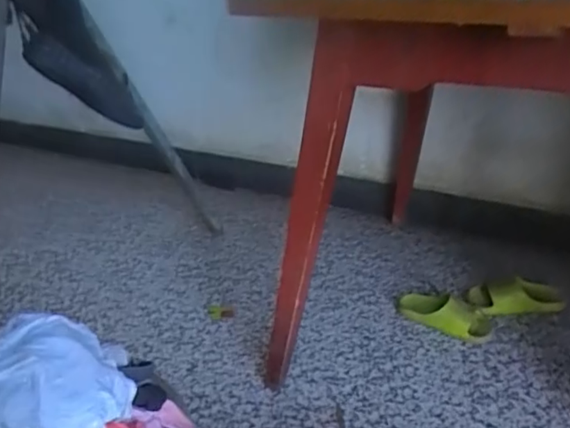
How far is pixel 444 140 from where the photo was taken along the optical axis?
1249 millimetres

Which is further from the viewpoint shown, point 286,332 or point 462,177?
point 462,177

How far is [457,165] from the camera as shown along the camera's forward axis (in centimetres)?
130.1

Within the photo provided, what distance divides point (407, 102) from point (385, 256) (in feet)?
1.180

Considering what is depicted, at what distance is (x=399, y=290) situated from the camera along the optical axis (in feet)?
3.810

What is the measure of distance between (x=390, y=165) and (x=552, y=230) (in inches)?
15.70

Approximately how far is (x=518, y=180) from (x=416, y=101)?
34.2cm

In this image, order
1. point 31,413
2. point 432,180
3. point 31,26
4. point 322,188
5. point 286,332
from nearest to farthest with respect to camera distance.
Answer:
point 31,413, point 322,188, point 286,332, point 31,26, point 432,180

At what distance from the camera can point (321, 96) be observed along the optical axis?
0.689 metres

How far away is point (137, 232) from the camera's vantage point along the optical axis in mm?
1516

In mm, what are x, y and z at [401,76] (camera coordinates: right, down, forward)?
(135, -159, 637)

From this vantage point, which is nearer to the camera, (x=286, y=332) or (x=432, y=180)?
(x=286, y=332)

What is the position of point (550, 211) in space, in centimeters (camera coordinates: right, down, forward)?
(62.7, -0.6, 129.8)

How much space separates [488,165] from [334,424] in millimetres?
727

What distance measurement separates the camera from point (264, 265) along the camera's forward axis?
127.7 cm

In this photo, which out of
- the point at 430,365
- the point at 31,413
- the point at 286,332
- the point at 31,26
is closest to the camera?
the point at 31,413

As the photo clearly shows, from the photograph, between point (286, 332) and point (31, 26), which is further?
point (31, 26)

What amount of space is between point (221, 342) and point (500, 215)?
0.739 m

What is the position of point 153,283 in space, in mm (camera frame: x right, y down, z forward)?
(-298, 158, 1243)

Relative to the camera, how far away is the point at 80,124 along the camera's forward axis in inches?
76.11

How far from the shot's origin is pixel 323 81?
0.679 metres

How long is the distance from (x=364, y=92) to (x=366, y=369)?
1.739ft

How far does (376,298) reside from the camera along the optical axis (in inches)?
45.10
